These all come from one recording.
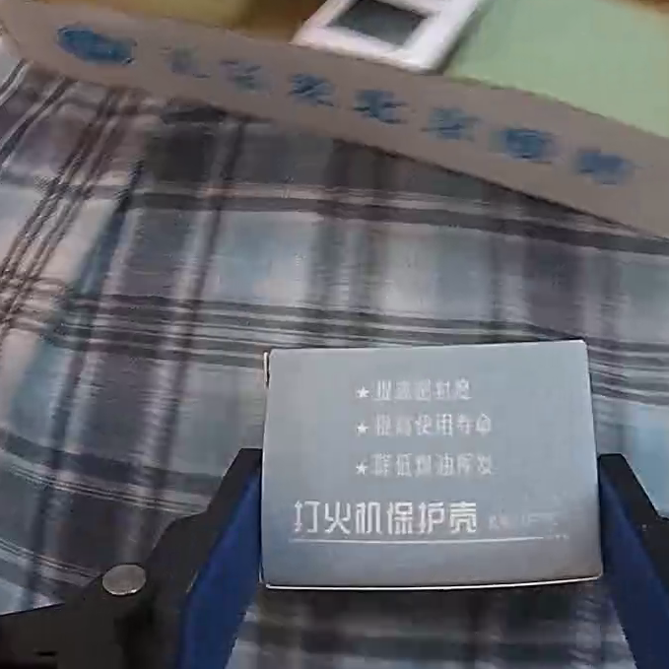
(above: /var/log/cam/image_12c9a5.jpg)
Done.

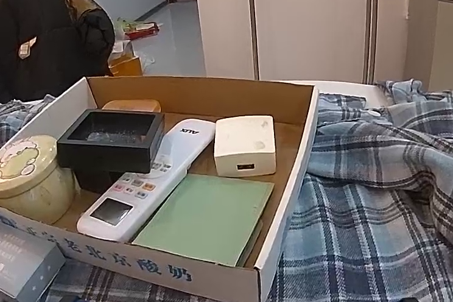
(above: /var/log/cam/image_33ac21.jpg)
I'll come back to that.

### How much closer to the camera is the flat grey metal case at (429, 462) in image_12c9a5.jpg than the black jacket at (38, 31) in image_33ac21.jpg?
111.7cm

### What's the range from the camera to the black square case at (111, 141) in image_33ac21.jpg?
about 26.1cm

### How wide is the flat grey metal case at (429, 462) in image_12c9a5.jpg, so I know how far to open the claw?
about 6.2cm

